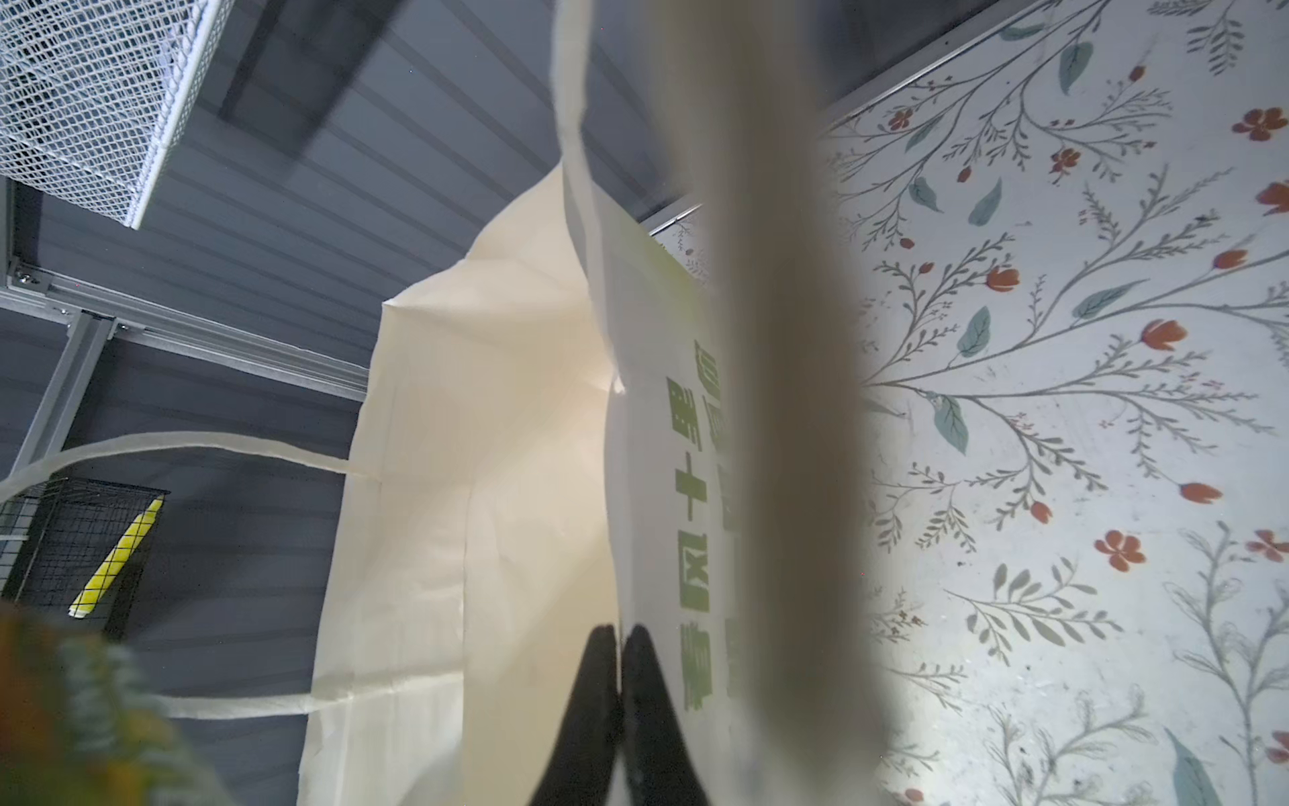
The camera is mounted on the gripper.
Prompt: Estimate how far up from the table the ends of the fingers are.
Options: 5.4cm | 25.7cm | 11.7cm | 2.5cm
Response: 25.7cm

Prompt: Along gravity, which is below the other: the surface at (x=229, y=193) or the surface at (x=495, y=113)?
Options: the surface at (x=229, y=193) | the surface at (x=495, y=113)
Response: the surface at (x=495, y=113)

